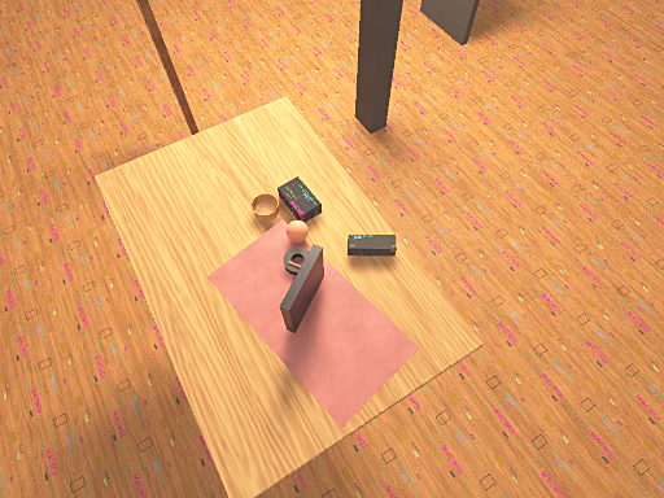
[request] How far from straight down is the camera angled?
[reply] approx. 29°
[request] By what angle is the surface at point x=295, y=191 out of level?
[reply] approx. 0°
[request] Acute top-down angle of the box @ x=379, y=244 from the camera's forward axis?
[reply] approx. 88°
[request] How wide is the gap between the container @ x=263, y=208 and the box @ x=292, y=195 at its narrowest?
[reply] approx. 0.02 meters
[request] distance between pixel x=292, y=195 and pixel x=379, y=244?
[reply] approx. 0.27 meters
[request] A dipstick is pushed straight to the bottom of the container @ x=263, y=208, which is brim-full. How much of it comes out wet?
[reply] approx. 0.03 meters
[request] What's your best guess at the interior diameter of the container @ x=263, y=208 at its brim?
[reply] approx. 0.07 meters
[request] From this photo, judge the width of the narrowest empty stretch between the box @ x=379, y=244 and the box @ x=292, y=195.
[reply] approx. 0.11 meters
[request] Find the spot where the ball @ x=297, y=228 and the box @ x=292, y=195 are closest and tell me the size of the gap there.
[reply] approx. 0.01 meters
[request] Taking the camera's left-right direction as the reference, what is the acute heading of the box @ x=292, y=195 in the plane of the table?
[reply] approx. 54°
